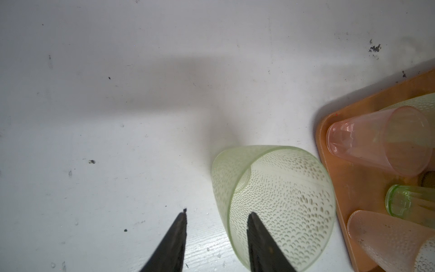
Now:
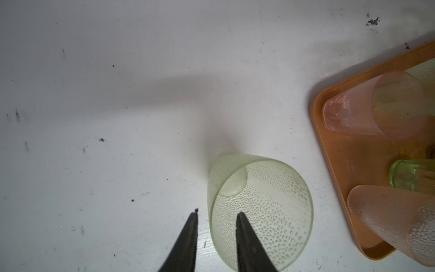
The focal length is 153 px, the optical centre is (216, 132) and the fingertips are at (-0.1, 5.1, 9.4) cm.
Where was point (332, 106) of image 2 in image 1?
[338, 132]
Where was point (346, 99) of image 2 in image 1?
[354, 128]
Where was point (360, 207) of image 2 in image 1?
[361, 235]
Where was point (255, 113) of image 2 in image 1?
[261, 136]
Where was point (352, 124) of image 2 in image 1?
[360, 155]
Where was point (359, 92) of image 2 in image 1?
[369, 123]
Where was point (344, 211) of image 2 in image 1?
[344, 236]
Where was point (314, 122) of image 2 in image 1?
[319, 146]
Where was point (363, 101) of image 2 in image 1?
[374, 133]
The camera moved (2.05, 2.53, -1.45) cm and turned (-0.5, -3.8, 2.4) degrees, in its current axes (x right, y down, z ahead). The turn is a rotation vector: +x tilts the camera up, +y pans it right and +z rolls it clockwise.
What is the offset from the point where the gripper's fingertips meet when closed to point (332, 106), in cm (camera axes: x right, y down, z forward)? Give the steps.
Same point in image 1: (338, 132)
Lens distortion: small
Without the rotation = (338, 132) rotated by (0.5, 3.8, -2.4) degrees = (355, 125)
Shift in x = 355 - 332 = 23 px
Pixels from centre = 355 - 216 = 139 px
Depth = (focal length · move right - pixels from centre · move ahead) / shift = (153 · 2.05 - 139 · (-1.45)) / 23 = (313.65 - (-201.55)) / 23 = 515.2 / 23 = 22.4 cm
Right of the camera ≈ 17.0 cm
Down from the camera ≈ -3.6 cm
Offset = (right, down, depth) - fingertips = (17.0, -3.6, 22.4) - (-0.1, 5.1, 9.4) = (17.1, -8.7, 13.0) cm
Between the fingers? no
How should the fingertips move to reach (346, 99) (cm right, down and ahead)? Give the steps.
Same point in image 1: (354, 128)
Lens distortion: small
Without the rotation = (354, 128) rotated by (0.5, 3.8, -2.4) degrees = (373, 120)
Shift in x = 373 - 346 = 27 px
Pixels from centre = 373 - 216 = 157 px
Depth = (focal length · move right - pixels from centre · move ahead) / shift = (153 · 2.05 - 157 · (-1.45)) / 27 = (313.65 - (-227.65)) / 27 = 541.3 / 27 = 20.0 cm
Right of the camera ≈ 16.9 cm
Down from the camera ≈ -4.0 cm
Offset = (right, down, depth) - fingertips = (16.9, -4.0, 20.0) - (-0.1, 5.1, 9.4) = (17.0, -9.1, 10.6) cm
Between the fingers? no
